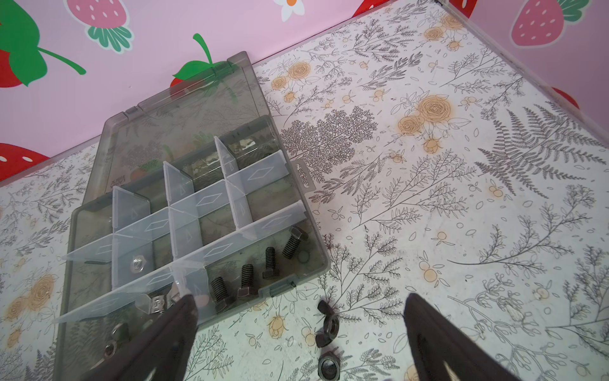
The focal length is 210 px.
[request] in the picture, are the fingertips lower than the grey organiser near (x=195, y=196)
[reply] Yes.
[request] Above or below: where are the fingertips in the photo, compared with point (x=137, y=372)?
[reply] The fingertips appear above point (x=137, y=372) in the photo.
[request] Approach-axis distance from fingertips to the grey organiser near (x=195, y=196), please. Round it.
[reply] 16 cm in the pointing direction.
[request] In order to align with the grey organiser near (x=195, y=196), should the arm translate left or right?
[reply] Left, as far as I can tell.
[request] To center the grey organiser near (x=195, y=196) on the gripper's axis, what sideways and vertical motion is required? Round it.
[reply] Go 12 cm left and 4 cm down.
